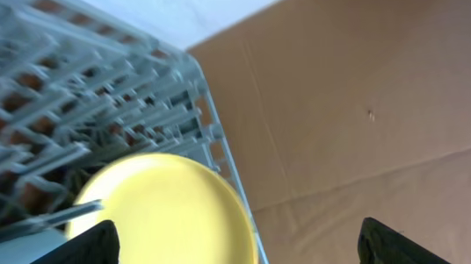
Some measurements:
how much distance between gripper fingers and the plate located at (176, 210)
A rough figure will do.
approx. 26 cm

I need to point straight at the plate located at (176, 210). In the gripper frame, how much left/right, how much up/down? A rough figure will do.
7 cm left / 15 cm down

